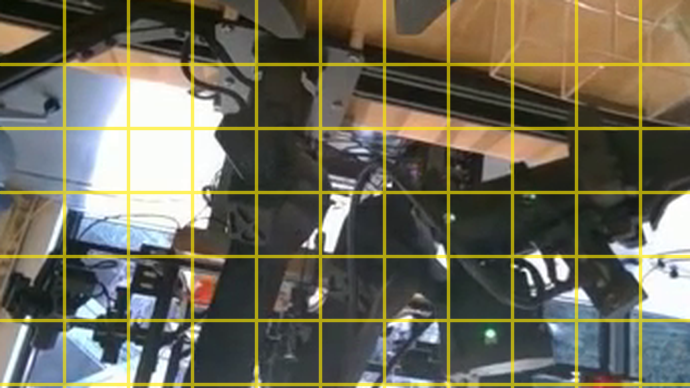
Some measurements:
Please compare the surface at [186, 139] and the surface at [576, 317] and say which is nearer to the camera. the surface at [186, 139]
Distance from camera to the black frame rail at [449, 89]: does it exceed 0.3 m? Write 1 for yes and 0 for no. 1
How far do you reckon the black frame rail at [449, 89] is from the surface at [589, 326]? 3.99 m
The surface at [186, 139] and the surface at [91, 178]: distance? 1.25 m
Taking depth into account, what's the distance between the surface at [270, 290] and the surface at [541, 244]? 0.21 m
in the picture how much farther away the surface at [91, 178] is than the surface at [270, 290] 3.72 m
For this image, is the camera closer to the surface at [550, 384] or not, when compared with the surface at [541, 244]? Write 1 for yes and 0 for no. 0
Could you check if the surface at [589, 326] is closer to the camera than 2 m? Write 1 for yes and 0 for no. 0
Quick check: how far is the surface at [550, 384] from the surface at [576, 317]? 0.53 m
